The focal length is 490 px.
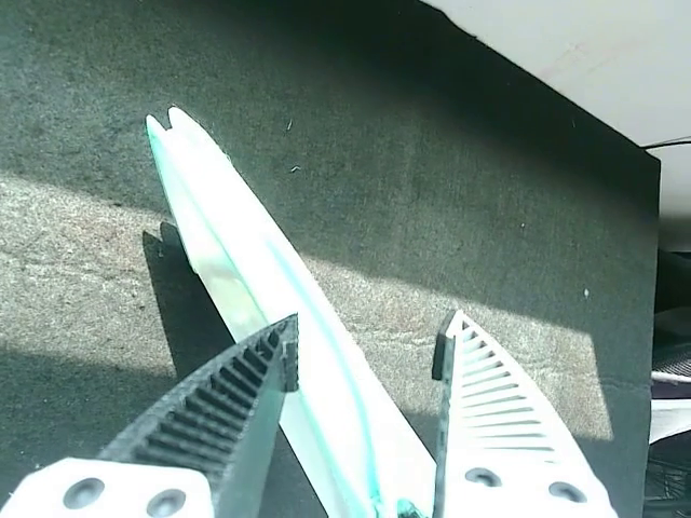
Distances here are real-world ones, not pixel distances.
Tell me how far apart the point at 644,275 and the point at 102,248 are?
0.568 meters

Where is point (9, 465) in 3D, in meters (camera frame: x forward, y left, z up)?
(0.262, 0.183, -0.108)

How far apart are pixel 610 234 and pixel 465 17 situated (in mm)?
293

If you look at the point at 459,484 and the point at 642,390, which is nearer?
the point at 459,484

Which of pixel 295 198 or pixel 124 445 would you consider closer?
pixel 124 445

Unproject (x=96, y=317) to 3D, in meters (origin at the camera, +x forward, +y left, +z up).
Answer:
(0.294, 0.151, -0.031)

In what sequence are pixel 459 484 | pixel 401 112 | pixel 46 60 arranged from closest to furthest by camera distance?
pixel 459 484 → pixel 46 60 → pixel 401 112

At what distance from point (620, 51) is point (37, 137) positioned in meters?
0.490

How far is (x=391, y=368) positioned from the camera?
1.272 ft

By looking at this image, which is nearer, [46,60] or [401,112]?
[46,60]

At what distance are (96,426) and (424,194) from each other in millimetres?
308

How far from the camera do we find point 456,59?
0.483 meters

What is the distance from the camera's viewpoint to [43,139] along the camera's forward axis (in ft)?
0.977

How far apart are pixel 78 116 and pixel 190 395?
0.279m

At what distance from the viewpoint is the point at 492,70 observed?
50.4 centimetres

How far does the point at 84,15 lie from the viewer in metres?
0.322

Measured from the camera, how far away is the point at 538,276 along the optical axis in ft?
1.611

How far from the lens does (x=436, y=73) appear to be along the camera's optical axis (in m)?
0.469

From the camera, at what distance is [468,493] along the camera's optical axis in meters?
0.074

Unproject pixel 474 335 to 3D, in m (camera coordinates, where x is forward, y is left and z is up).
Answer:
(0.123, -0.032, -0.018)

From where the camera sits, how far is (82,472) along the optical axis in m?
0.076

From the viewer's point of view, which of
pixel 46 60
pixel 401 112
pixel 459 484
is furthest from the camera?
pixel 401 112

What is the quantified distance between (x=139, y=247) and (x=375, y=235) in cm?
18.1
